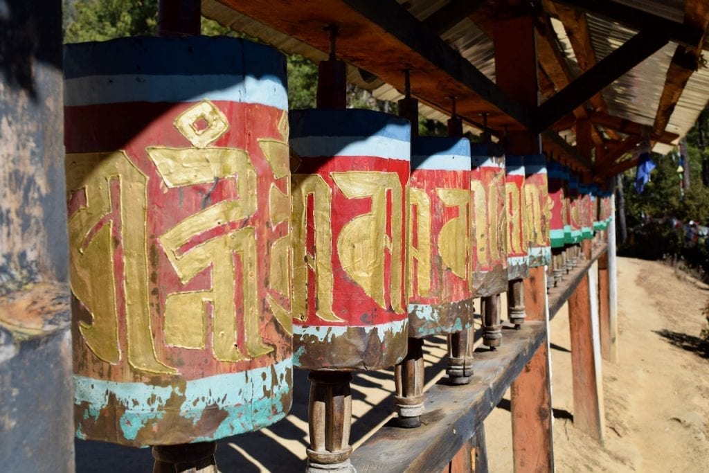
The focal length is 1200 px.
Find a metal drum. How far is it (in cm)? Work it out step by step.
Location: (177, 238)
Opposite edges: (174, 39), (183, 442)
Size in pixels = √((183 − 174)² + (442 − 39)²) = 403 px
True size ≈ 44.5 cm
Depth = focal length × true size ÷ size in pixels = 1200 × 44.5 ÷ 403 = 132.5 cm
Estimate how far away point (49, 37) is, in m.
1.074
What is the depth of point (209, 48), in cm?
132.2
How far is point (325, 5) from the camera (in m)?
1.695
